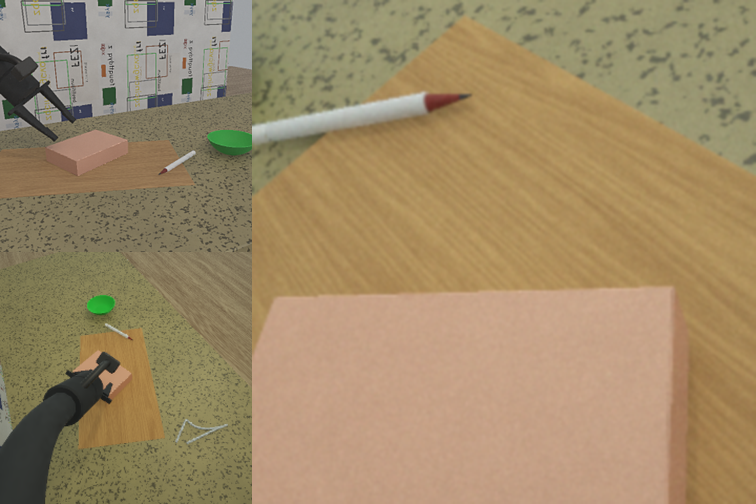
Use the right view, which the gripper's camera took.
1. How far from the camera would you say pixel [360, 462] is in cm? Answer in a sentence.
Judging by eye, pixel [360, 462] is 17.0 cm from the camera.
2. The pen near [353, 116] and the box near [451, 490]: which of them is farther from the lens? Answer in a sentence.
Given the pen near [353, 116] and the box near [451, 490], the farther one from the lens is the pen.
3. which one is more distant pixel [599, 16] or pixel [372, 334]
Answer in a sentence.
Of pixel [599, 16] and pixel [372, 334], the one with the larger depth is pixel [599, 16].
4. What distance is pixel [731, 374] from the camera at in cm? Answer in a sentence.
The estimated depth of pixel [731, 374] from the camera is 17.8 cm.
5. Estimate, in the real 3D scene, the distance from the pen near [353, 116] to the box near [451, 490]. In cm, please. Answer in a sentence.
A straight line from the pen near [353, 116] to the box near [451, 490] would be 19.2 cm long.
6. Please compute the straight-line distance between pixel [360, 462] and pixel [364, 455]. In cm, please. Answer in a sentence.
Measured point to point, pixel [360, 462] and pixel [364, 455] are 0.2 cm apart.
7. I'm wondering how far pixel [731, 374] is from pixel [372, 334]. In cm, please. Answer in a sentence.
The Euclidean distance from pixel [372, 334] to pixel [731, 374] measures 10.5 cm.
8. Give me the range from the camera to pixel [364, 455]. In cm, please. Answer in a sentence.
Pixel [364, 455] lies at roughly 17.0 cm from the camera.
